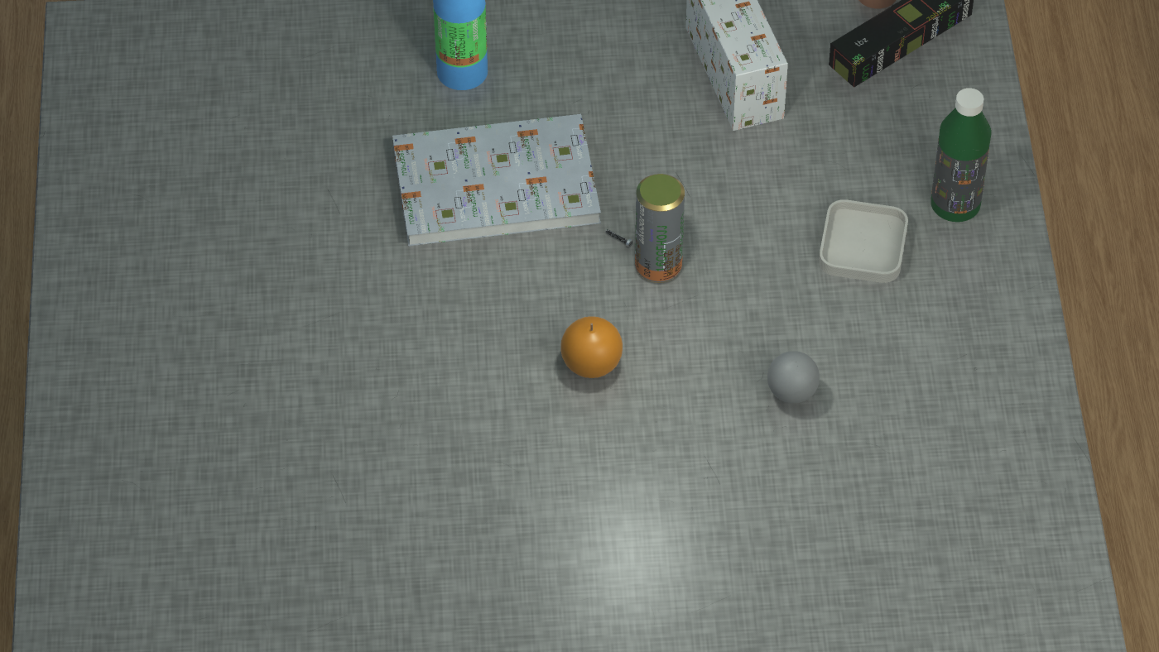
How much further from the lens than the bottle located at <961, 159> is the spot at pixel <1133, 532>? (Unit: metres)
0.69
the spot at pixel <326, 141> further than 6 meters from cam
True or false?
False.
Is the book located at <496, 179> less than 2.3 meters away from where the picture was taken? True or false?
False.
depth from camera for the can located at <659, 227>
(Unit: metres)
3.63
Depth of the tray located at <863, 241> from the viewer? (Unit: metres)
3.74
